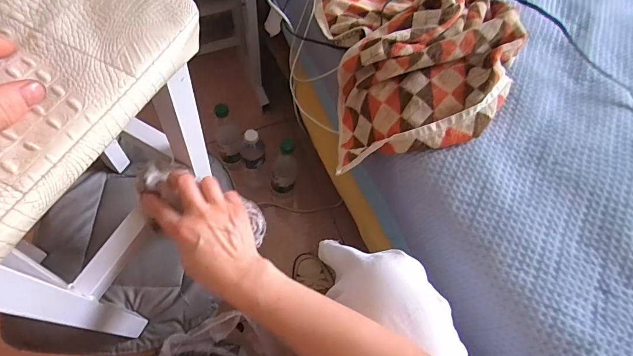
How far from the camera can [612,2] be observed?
721 mm

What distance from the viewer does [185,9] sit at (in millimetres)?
280

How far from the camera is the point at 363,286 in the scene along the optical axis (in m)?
0.402

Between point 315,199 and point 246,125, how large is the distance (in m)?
0.312

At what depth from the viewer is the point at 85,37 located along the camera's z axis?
0.844 feet

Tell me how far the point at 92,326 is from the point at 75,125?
28.1cm

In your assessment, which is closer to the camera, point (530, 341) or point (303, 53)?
point (530, 341)

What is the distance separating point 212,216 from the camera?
385 millimetres

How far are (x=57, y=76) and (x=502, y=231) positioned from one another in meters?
0.522

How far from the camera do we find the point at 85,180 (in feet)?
2.098

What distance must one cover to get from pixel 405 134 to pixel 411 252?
211 mm

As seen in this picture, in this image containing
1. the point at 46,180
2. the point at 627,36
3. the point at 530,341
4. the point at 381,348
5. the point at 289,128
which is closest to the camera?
the point at 46,180

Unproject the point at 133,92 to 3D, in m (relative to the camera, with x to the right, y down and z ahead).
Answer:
(-0.129, -0.060, 0.247)

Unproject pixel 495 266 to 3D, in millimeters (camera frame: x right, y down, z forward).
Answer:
(230, 115, 494)

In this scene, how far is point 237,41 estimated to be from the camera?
44.86 inches

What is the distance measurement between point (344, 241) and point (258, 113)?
18.08 inches

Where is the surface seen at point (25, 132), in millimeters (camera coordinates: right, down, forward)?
(-186, -29, 219)

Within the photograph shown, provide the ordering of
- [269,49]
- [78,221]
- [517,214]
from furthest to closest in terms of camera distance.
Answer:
[269,49], [78,221], [517,214]

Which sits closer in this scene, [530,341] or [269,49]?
[530,341]

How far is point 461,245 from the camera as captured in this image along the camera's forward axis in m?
0.521

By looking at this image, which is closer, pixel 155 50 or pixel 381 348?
pixel 155 50

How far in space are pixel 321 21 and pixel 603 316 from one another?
613 mm

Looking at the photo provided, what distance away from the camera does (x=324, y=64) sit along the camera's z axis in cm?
76.2
